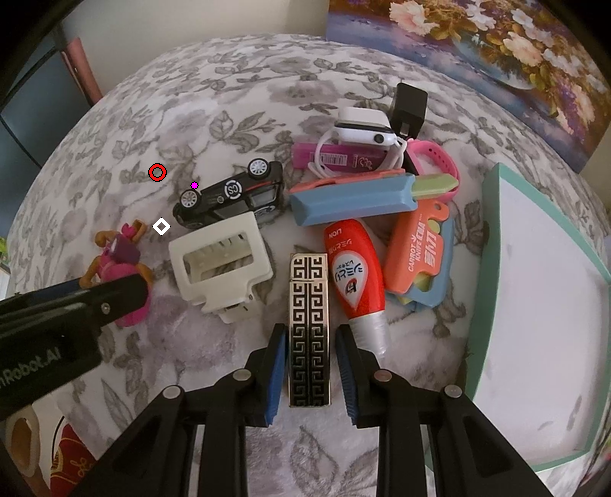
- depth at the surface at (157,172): 6.6 in.
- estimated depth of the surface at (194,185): 6.4 in.
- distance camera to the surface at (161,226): 5.9 in.
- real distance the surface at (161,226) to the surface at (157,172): 2.6 in.
